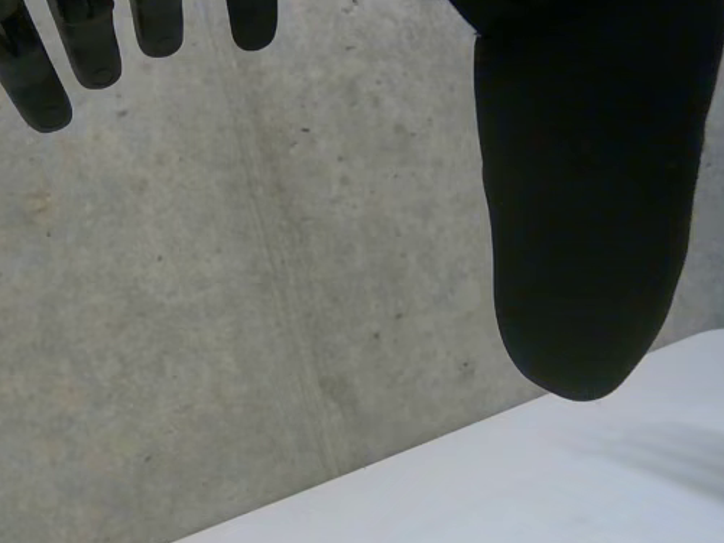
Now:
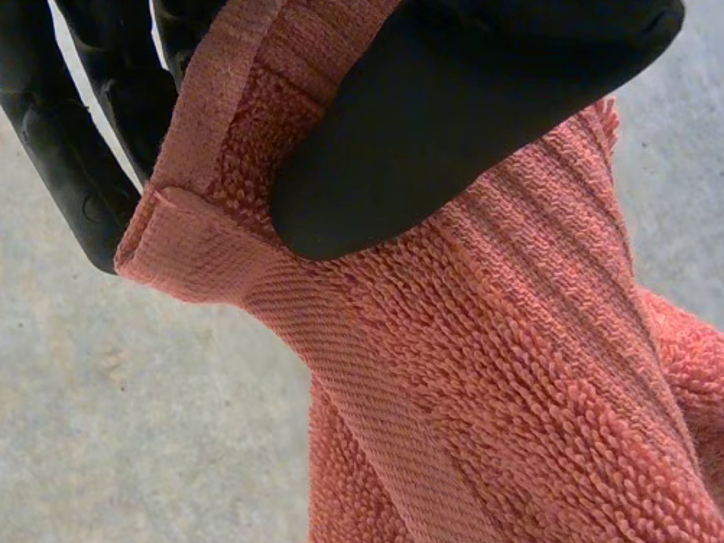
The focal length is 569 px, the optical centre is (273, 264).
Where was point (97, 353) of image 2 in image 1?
[21, 194]
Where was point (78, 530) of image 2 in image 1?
out of view
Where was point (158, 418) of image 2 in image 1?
[85, 267]
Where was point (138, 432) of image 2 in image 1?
[63, 280]
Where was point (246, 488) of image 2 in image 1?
[173, 342]
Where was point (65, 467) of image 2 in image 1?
out of view
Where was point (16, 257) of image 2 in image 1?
out of view
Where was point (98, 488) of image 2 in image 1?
[20, 333]
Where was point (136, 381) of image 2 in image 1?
[63, 228]
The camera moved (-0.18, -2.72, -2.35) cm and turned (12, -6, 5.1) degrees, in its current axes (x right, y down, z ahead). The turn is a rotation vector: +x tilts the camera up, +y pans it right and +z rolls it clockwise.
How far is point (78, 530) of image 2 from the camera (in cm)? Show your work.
In image 1: out of view, so can't triangulate
Depth by eye: about 61.9 cm
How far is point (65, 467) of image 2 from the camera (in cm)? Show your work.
In image 1: out of view, so can't triangulate
Depth by eye: about 63.2 cm
